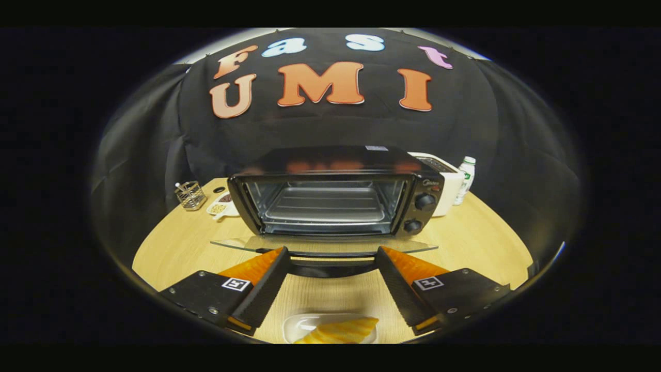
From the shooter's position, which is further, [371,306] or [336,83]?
[336,83]

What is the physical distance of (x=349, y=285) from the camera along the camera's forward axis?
0.266m

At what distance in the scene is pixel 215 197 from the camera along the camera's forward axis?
1.912 ft

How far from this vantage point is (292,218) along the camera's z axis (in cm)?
36.0

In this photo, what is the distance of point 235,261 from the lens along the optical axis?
0.304m

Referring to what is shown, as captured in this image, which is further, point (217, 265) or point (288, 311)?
point (217, 265)

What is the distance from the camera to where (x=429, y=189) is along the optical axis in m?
0.252

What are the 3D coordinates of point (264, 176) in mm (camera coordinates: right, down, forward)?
(-120, -31, 269)

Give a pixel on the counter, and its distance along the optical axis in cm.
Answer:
[465,243], 33.8 cm

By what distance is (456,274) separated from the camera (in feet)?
0.242

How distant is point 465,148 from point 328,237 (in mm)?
886

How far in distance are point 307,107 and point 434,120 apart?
0.600 metres

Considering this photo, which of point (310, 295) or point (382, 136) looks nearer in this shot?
point (310, 295)

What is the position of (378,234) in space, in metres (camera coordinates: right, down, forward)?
(0.094, 0.104, 0.346)

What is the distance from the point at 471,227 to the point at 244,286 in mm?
583

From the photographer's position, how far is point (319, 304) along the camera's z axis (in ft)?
0.750

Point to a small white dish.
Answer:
(304,324)

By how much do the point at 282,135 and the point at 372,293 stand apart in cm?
78.1

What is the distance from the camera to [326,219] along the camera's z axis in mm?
361
